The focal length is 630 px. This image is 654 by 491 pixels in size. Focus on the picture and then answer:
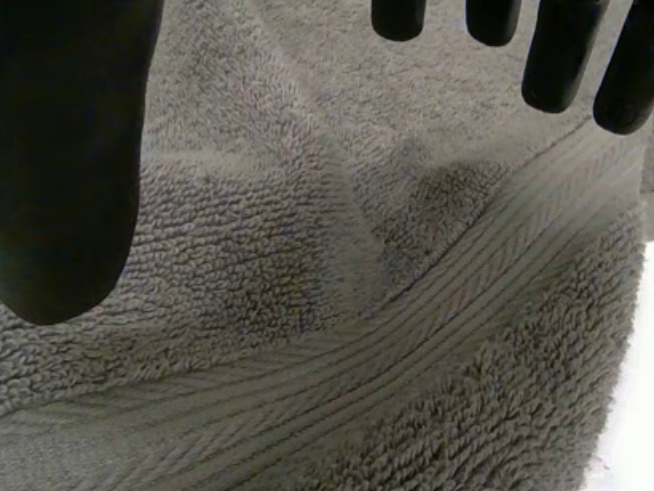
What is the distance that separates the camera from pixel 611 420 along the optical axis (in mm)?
180

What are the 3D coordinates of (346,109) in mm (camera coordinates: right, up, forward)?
(8, 51, 234)

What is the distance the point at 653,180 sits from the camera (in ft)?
0.830

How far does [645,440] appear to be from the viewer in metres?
0.178

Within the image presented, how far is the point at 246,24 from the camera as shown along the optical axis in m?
0.256

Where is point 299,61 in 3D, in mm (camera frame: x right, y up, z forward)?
(-11, 73, 249)

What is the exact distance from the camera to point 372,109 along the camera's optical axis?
23.8 centimetres

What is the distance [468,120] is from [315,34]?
2.96 inches

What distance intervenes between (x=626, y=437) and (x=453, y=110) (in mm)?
135

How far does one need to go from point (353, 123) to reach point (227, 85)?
0.153ft

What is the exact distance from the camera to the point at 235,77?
231 millimetres

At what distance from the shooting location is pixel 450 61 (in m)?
0.270

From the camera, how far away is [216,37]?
0.810 feet

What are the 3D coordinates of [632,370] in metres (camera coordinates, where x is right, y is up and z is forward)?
(0.097, -0.040, 0.192)

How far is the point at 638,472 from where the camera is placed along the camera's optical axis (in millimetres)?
172
